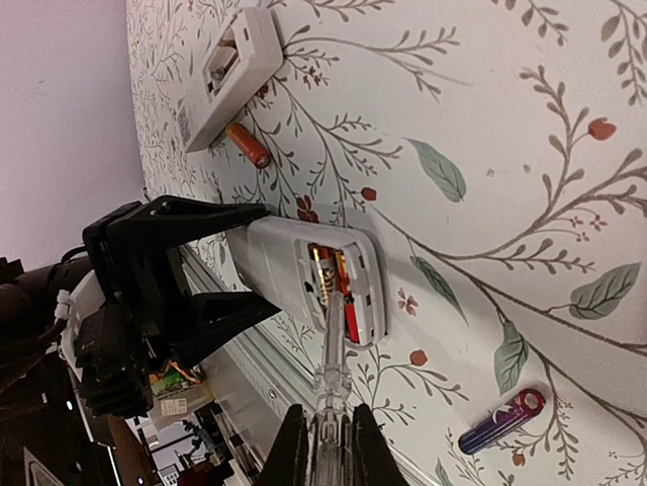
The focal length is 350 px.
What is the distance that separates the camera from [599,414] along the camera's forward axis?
0.235 ft

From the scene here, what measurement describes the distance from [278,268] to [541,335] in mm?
125

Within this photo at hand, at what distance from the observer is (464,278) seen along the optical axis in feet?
0.348

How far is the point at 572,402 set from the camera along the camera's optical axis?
0.262 feet

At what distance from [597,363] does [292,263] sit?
13.0 cm

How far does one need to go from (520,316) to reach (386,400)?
0.319ft

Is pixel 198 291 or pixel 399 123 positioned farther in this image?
pixel 198 291

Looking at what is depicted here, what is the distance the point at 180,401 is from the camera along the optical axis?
746mm

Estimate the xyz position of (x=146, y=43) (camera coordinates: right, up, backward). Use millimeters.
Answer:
(-258, 285, -396)

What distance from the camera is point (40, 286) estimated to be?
0.177 meters

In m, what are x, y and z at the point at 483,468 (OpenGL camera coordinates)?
(0.069, -0.099, -0.117)

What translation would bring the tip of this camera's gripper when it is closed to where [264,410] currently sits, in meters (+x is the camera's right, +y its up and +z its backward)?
(-0.075, -0.152, -0.286)

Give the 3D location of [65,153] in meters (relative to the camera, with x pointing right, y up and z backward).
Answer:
(-0.558, 0.188, -0.580)

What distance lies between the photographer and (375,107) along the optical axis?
115 mm

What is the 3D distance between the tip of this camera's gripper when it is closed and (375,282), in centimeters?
5.8

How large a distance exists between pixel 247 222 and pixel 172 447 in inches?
155.39

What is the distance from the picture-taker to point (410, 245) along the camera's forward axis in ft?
0.399

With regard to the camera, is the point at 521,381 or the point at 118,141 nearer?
the point at 521,381

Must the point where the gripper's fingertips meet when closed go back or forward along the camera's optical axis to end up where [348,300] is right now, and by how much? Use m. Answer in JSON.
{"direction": "forward", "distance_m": 0.046}

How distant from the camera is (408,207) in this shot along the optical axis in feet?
0.384

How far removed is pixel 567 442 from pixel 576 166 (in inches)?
3.53

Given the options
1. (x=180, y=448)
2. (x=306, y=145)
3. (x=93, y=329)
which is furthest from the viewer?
(x=180, y=448)

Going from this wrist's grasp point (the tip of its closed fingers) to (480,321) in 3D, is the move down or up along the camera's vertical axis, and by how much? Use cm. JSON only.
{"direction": "up", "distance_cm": 2.6}

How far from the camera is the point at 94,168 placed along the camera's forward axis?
63.1 centimetres

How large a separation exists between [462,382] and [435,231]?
0.060 m

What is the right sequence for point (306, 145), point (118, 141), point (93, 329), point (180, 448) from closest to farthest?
point (93, 329) → point (306, 145) → point (118, 141) → point (180, 448)

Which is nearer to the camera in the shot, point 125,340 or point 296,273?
point 125,340
